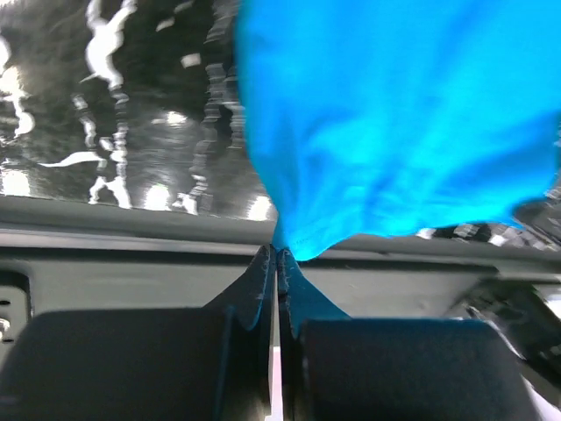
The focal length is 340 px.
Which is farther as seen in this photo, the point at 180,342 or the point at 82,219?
the point at 82,219

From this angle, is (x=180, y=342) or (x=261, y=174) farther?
(x=261, y=174)

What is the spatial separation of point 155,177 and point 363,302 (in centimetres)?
24.3

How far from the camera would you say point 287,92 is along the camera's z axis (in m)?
0.159

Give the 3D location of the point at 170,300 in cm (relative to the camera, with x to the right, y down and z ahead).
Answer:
(-7.8, 6.1, 23.9)

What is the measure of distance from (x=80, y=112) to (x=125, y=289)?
0.401 feet

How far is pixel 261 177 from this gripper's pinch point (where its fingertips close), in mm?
56

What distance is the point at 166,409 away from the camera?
0.032m

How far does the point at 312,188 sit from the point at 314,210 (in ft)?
0.049

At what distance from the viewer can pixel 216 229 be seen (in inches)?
8.25

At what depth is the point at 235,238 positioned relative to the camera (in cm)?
22.0

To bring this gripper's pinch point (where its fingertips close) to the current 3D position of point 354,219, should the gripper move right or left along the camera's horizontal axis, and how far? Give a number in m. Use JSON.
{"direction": "right", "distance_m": 0.049}

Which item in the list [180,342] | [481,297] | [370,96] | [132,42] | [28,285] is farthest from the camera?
[481,297]

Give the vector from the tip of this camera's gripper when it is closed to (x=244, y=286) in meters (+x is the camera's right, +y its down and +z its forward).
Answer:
(-0.009, 0.002, -0.050)

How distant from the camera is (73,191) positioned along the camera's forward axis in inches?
6.36

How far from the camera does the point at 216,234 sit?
213 millimetres

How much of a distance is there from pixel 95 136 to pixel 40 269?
9.2cm

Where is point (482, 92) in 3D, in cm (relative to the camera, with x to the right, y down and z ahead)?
(11.1, -6.7, 18.7)

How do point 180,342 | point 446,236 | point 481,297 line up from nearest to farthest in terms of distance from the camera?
point 180,342 < point 446,236 < point 481,297

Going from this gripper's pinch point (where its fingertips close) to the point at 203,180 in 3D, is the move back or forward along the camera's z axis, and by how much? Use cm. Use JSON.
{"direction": "forward", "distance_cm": 3.1}

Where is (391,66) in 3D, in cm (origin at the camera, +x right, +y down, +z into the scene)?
(5.3, -7.2, 16.5)

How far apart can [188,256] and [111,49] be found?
0.128 m

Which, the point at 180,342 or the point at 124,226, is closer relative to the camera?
the point at 180,342

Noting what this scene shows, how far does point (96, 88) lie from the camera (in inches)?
5.26

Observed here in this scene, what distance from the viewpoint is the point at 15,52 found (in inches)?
4.64

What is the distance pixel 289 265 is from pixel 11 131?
0.123 m

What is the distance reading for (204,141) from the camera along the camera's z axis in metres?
0.165
